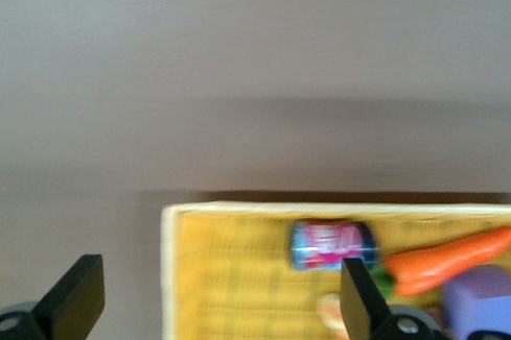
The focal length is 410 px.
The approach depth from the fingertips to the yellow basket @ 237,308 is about 25 centimetres.
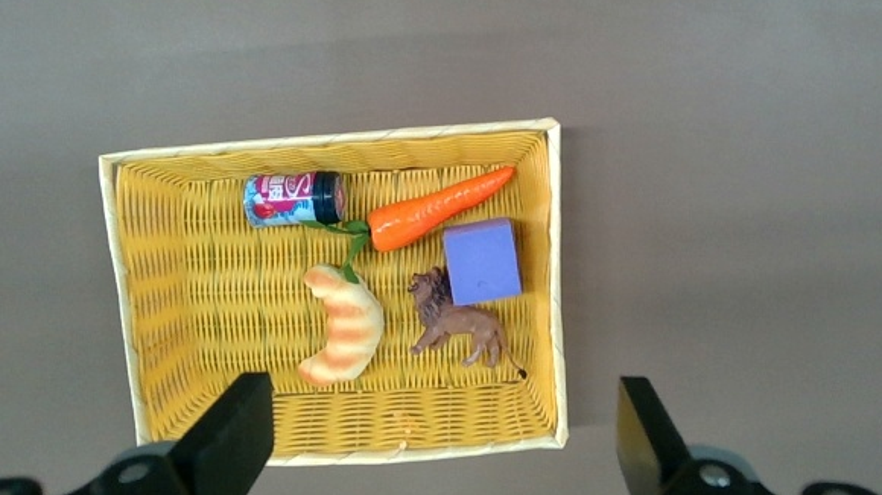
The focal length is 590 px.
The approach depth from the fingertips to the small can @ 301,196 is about 35 centimetres.
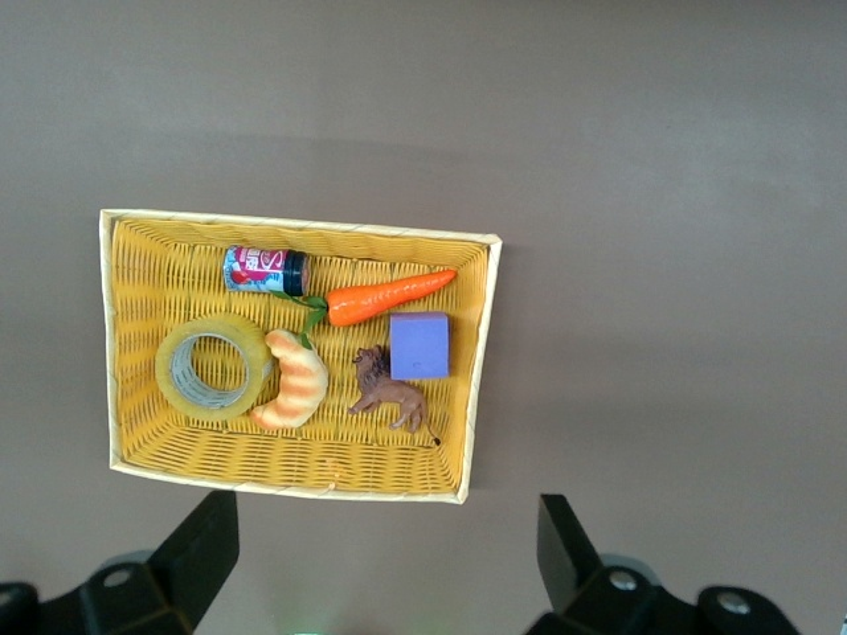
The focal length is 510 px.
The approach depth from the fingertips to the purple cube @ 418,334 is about 36 centimetres.
